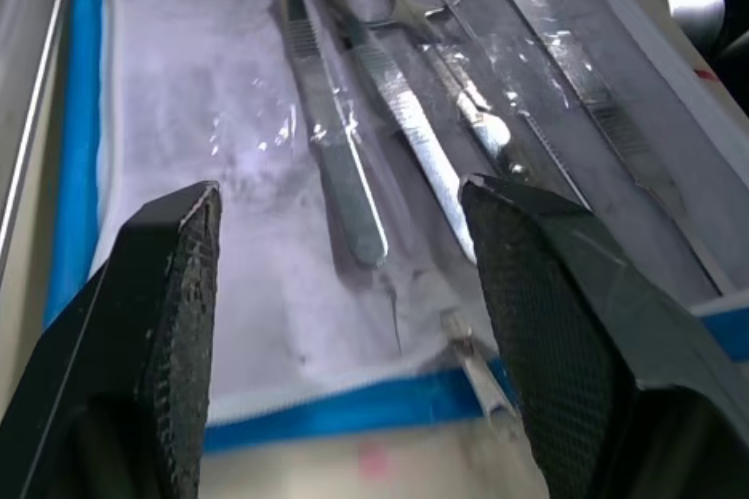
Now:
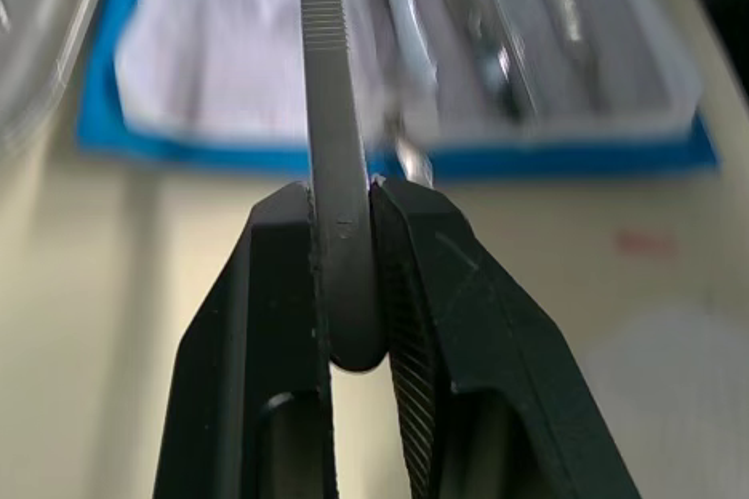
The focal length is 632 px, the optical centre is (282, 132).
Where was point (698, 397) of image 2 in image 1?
out of view
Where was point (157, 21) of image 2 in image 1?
hidden
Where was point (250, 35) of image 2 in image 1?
[249, 234]
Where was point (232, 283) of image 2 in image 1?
on the gripper
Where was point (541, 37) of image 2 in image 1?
[604, 172]
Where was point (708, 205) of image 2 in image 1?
out of view
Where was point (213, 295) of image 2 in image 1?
on the gripper
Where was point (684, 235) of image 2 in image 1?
out of view
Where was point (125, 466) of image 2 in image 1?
out of view
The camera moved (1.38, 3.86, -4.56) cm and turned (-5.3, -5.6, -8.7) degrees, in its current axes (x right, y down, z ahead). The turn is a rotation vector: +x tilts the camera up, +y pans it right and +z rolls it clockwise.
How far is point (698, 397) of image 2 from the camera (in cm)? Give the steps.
Same point in image 1: out of view, so can't triangulate
Depth by eye ≈ 14.3 cm
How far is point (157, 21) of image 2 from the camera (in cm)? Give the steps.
Same point in image 1: hidden, so can't triangulate
Depth by eye ≈ 18.8 cm
